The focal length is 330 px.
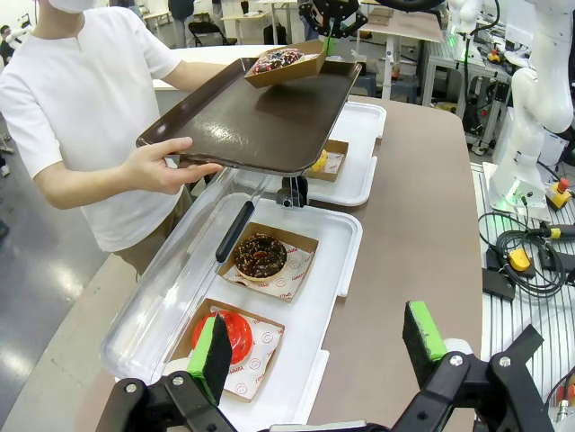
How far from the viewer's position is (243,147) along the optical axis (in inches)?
18.96

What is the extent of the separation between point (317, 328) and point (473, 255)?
1.141 feet

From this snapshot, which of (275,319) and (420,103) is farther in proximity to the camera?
(420,103)

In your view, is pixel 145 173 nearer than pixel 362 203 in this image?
Yes

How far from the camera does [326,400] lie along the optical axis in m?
0.421

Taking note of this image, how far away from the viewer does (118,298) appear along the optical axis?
61.62 inches

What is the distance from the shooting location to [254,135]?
0.496m

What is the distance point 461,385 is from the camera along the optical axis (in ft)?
0.262

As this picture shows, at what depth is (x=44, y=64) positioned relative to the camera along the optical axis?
41.3 centimetres

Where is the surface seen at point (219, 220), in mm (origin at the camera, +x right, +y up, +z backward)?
(-138, -1, -663)

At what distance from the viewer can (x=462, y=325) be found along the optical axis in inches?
18.85

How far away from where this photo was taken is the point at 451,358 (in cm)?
8.9

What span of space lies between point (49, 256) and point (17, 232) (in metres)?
0.595

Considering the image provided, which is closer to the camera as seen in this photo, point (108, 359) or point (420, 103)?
point (108, 359)

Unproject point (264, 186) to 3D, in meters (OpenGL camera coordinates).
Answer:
(-0.048, 0.074, -0.706)

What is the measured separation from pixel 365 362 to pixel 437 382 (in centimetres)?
42.0

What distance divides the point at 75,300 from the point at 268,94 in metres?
1.674
